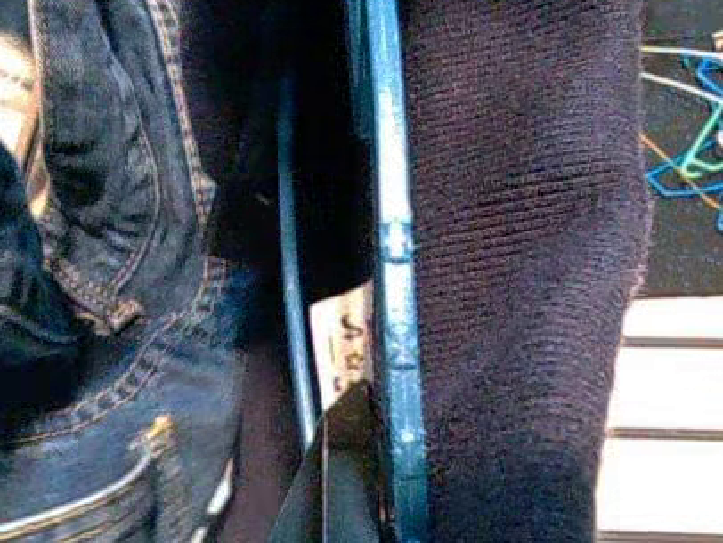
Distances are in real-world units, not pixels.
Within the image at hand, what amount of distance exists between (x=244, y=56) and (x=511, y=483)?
0.094 m

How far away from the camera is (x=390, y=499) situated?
75 millimetres

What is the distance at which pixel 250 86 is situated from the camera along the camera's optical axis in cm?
13.8

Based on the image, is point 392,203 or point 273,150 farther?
point 273,150

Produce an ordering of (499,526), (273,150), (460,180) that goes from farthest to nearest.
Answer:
(273,150)
(460,180)
(499,526)

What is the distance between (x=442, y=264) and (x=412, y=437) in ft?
0.080

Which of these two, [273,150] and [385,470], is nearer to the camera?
[385,470]

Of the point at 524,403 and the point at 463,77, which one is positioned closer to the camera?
the point at 524,403

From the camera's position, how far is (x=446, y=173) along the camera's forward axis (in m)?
0.097

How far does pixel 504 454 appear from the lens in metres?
0.070

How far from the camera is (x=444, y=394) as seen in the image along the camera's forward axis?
0.078 metres

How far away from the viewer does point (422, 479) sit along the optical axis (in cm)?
7.2

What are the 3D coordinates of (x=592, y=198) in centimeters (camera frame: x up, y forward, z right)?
(0.9, 9.1, 2.8)

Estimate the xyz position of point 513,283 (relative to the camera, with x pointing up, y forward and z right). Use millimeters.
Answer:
(-1, 85, 18)

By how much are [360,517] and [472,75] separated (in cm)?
6.0

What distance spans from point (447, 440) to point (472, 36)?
0.058 m

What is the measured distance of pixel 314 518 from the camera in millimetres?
82

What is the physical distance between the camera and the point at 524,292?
0.275ft

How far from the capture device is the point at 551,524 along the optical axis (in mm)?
65

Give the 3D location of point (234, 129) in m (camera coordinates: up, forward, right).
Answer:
(0.029, 0.147, -0.026)

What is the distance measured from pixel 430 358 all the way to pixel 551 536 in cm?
2.4

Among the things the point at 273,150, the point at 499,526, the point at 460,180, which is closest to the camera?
the point at 499,526
